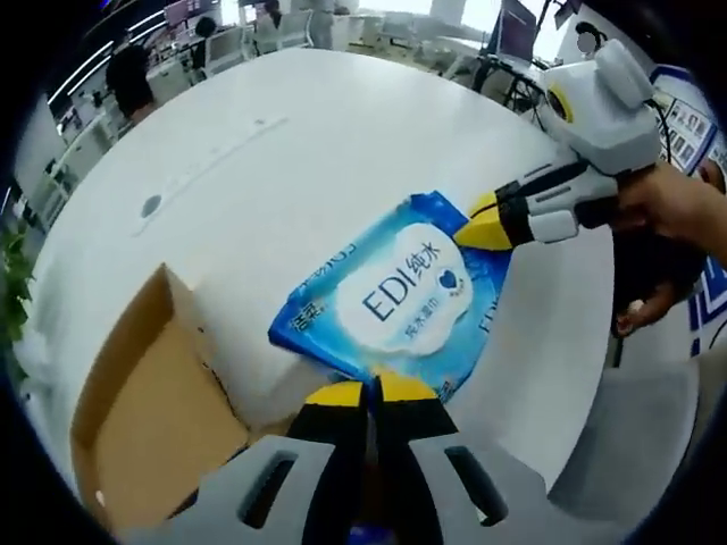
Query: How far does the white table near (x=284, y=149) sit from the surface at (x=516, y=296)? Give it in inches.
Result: approx 12.6 in
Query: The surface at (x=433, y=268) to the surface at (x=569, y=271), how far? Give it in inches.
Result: It's about 8.3 in.
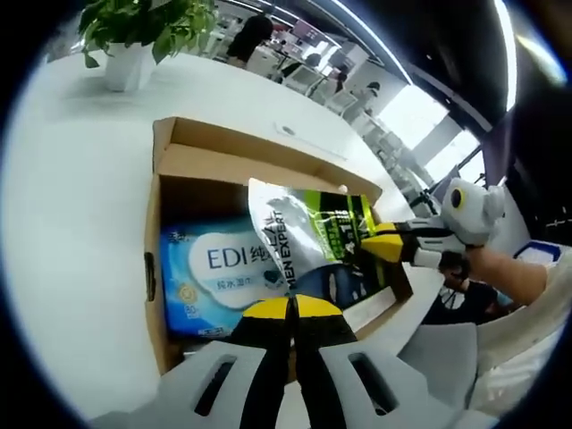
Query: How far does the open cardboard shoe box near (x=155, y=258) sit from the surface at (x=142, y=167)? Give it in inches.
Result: approx 7.1 in
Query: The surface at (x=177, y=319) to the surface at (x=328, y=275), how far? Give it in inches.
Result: It's about 5.2 in.
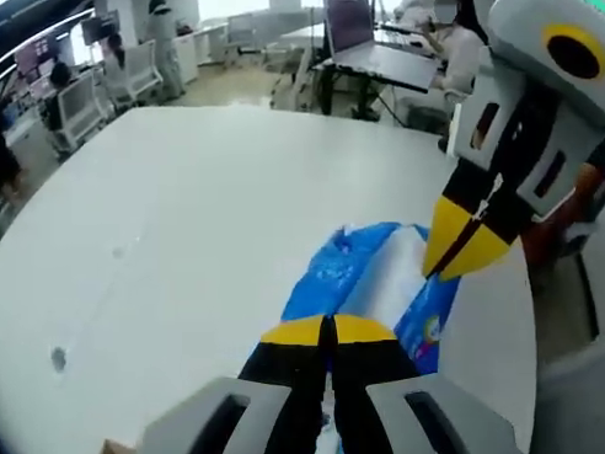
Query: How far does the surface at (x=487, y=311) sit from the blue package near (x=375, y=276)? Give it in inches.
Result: approx 8.9 in
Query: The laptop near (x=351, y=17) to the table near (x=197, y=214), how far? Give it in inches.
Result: It's about 25.4 in.
